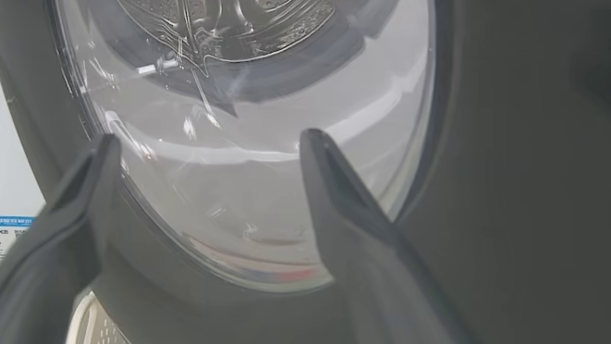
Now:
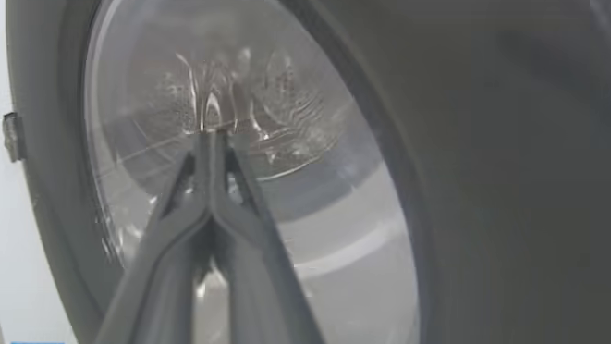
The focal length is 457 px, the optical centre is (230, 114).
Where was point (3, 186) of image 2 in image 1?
out of view
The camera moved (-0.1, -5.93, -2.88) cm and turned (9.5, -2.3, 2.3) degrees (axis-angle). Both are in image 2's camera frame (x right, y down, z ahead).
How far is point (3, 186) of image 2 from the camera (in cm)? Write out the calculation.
Same point in image 1: out of view, so can't triangulate
Depth ~ 47.9 cm
